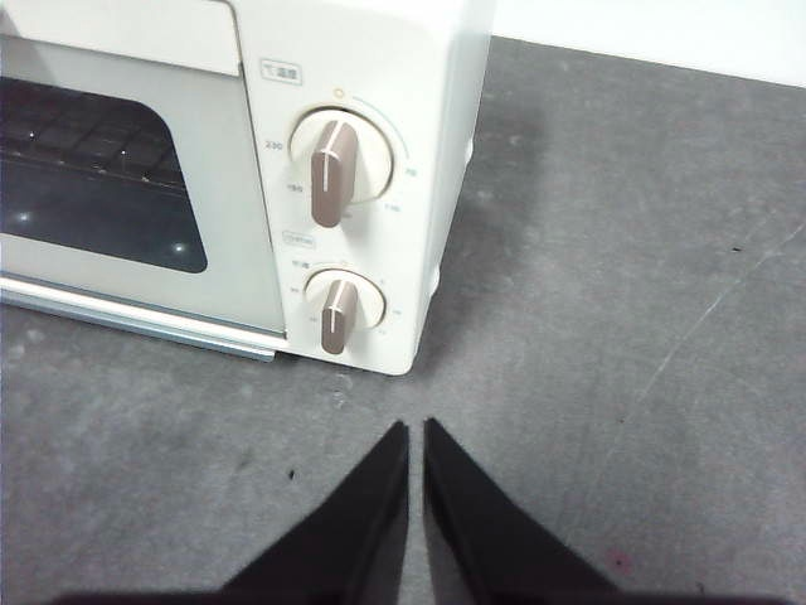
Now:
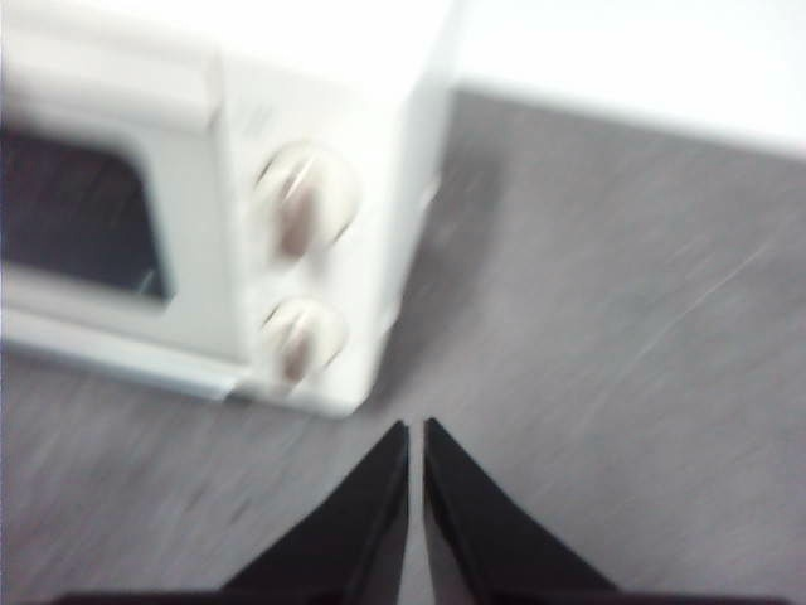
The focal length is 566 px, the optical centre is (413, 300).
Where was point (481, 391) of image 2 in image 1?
[531, 356]
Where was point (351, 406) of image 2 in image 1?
[395, 375]
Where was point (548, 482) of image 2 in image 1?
[604, 450]
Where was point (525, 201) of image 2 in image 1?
[572, 155]
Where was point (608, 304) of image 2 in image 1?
[663, 264]
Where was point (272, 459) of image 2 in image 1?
[318, 425]
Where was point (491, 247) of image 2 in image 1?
[537, 205]
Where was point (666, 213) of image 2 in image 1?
[723, 167]
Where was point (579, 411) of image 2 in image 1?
[635, 377]
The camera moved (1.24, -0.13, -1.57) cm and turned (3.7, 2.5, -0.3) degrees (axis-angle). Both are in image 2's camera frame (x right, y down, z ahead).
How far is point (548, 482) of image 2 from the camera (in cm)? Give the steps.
Match in image 1: (604, 450)
Lens distortion: small
With the camera's turn undone = (604, 450) rotated by (-3.7, -2.5, 0.3) degrees = (579, 488)
Disparity in x = 579 - 548 = 31 px
Pixels from centre = 579 - 413 = 166 px
Depth = (focal length * move right - pixels from centre * move ahead) / disparity = (566 * 1.24 - 166 * (-1.57)) / 31 = (701.84 - (-260.62)) / 31 = 962.46 / 31 = 31.0 cm
